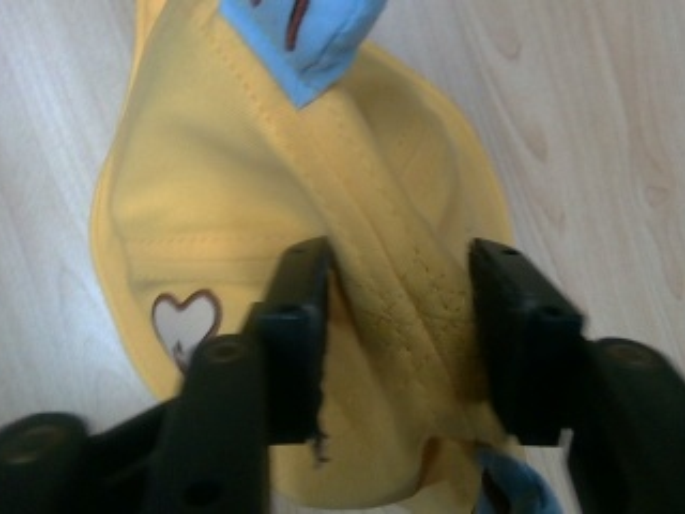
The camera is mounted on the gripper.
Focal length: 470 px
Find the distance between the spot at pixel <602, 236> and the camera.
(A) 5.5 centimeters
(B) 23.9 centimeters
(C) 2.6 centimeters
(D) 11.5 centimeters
B
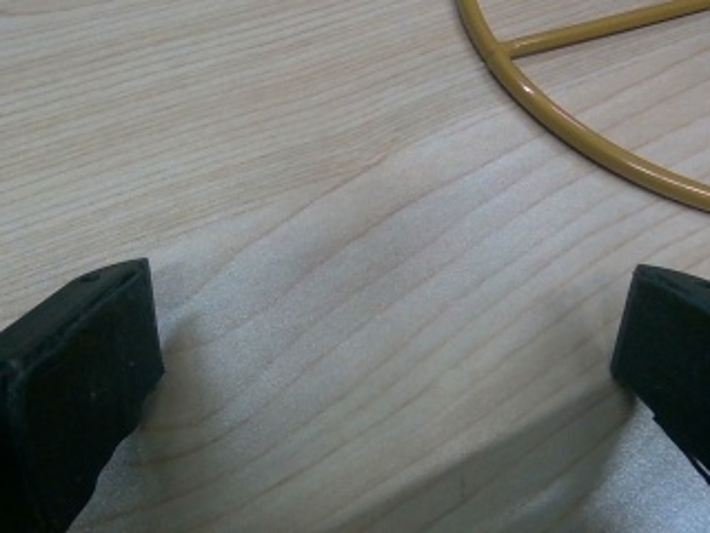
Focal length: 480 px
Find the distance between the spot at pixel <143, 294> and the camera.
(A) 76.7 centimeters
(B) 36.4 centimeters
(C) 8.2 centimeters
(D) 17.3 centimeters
C
